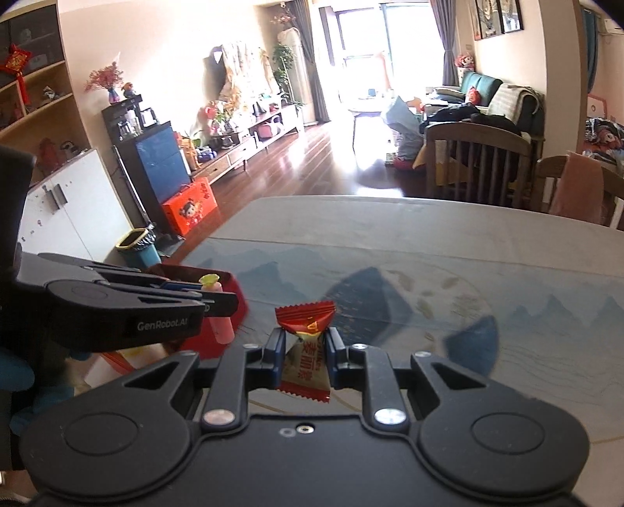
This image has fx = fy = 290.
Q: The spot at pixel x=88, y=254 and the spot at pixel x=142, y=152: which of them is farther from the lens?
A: spot at pixel x=142, y=152
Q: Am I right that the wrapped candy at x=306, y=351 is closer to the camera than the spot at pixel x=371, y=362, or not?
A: no
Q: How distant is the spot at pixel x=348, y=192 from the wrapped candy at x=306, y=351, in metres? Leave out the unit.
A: 2.36
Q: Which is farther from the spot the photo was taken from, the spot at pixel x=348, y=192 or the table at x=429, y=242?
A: spot at pixel x=348, y=192
